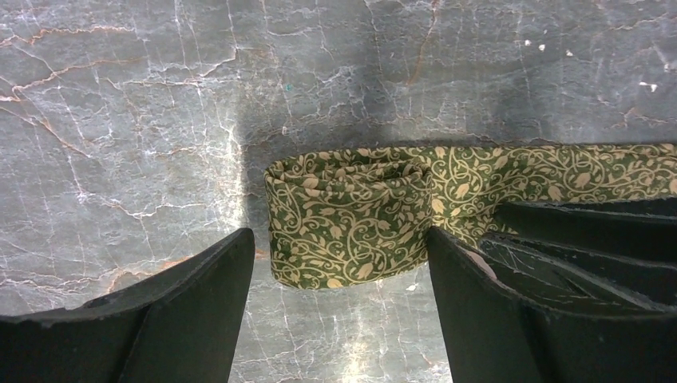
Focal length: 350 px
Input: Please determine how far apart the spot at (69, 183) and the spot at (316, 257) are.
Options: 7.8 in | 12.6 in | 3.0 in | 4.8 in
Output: 4.8 in
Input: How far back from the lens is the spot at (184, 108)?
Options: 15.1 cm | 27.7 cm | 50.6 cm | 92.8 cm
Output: 15.1 cm
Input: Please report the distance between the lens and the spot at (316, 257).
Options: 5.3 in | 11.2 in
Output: 5.3 in
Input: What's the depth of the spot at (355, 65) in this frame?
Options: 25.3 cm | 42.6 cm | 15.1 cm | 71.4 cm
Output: 15.1 cm
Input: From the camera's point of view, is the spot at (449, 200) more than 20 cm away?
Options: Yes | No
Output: No
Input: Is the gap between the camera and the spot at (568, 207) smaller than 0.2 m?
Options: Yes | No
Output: Yes
